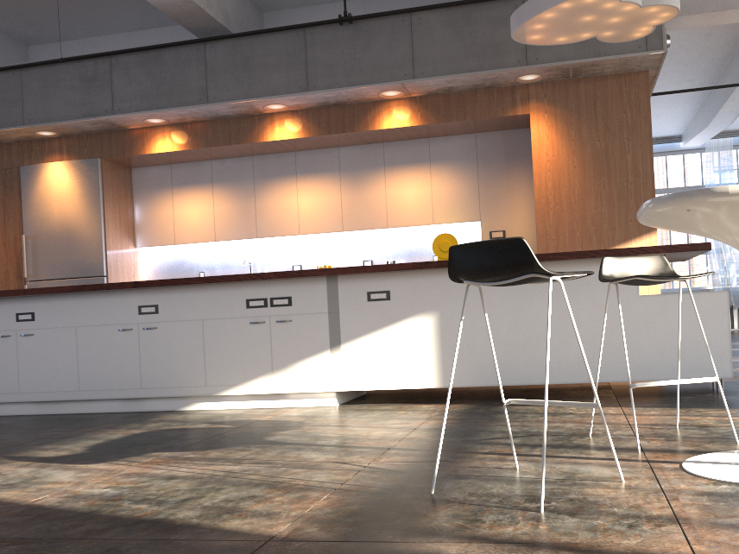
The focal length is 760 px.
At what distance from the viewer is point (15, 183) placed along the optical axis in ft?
28.0

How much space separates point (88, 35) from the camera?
353 inches

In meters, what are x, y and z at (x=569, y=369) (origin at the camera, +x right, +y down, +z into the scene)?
(1.31, 0.61, 4.91)

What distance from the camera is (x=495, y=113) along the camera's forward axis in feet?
23.7

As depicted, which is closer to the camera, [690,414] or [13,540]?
[13,540]

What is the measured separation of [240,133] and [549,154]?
3.09 metres

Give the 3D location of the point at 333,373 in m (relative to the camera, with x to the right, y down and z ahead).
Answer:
(-0.25, 0.67, 5.32)

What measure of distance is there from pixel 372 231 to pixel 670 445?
5464mm

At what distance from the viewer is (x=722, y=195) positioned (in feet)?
7.55

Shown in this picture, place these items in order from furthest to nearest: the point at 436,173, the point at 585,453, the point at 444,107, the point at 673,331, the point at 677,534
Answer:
the point at 436,173, the point at 444,107, the point at 673,331, the point at 585,453, the point at 677,534

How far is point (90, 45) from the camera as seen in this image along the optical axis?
9012 mm

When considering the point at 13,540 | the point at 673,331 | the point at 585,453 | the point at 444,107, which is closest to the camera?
the point at 13,540

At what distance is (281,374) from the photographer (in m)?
5.42

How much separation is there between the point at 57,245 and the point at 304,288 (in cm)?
408

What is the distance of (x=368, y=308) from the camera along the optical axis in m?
5.28

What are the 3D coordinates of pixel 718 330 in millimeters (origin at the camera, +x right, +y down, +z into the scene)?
(2194, 337, 4685)

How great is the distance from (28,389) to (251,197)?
329 centimetres

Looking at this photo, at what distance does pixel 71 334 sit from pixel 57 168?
10.2 feet

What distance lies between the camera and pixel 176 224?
8.64 m

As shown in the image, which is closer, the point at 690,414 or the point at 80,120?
the point at 690,414

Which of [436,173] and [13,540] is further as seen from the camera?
[436,173]

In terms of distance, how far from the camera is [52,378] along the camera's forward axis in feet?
19.3

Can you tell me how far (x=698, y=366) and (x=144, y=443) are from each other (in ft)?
11.0
